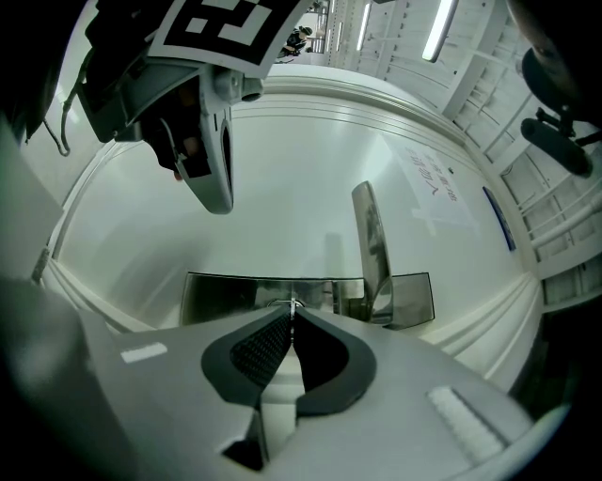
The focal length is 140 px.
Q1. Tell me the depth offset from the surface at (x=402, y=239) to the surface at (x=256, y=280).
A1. -42 millimetres.

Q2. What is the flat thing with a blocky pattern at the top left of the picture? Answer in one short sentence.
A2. It is a black-and-white square marker, like those used for visual tracking.

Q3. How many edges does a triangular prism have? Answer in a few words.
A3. Nine edges

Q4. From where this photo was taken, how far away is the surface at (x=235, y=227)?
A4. 179 millimetres.

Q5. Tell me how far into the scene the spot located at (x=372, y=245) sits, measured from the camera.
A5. 109 millimetres.

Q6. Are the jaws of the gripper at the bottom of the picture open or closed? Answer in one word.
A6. Closed

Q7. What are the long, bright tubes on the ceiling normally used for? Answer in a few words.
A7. Lighting the room

